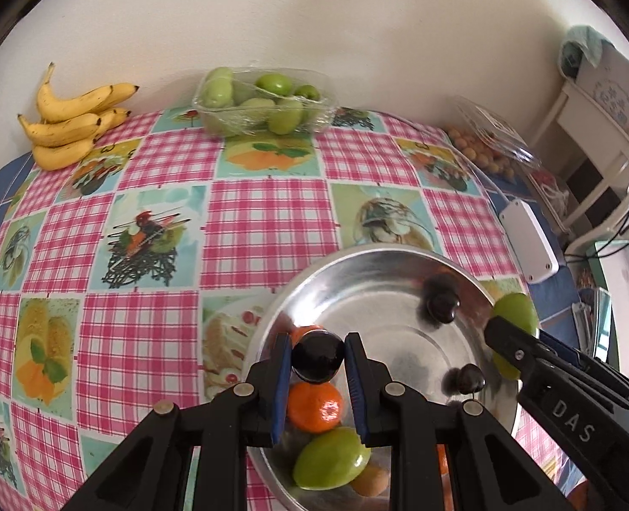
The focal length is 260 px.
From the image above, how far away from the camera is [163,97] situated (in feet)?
1.05

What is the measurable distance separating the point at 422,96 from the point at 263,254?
16.00 inches

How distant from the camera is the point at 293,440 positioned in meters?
0.14

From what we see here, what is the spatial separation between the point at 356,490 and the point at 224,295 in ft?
0.58

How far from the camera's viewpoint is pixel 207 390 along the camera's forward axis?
0.517ft

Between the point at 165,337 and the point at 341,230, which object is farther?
the point at 341,230

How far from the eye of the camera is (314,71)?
338 mm

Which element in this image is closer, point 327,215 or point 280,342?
point 280,342

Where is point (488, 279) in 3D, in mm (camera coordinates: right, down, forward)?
(199, 24, 250)

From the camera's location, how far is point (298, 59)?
0.32 m

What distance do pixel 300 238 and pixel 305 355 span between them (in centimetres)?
13.9

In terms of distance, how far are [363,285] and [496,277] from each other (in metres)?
0.18

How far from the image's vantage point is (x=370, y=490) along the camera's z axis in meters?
0.12

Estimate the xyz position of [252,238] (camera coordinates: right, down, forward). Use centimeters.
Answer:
(-5.5, -1.6, 22.9)

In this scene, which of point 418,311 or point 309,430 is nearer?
point 309,430

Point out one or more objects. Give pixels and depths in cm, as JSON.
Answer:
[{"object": "dark round fruit", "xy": [317, 357], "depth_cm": 11.0}]

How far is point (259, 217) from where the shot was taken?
0.791 feet

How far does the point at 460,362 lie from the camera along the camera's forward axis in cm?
19.4
